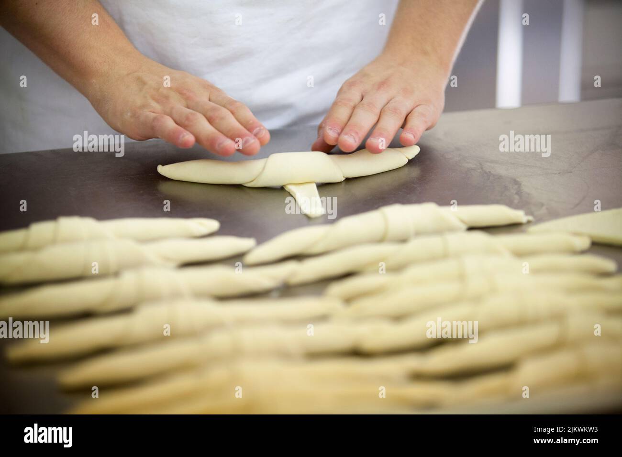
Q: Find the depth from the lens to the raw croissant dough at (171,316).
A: About 57.4 cm from the camera.
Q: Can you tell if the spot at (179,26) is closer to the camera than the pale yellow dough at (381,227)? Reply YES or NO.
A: NO.
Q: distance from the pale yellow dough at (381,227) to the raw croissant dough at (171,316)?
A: About 19.2 cm, straight-line.
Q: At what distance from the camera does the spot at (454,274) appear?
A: About 61.5 cm from the camera.
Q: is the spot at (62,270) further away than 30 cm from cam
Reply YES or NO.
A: YES.
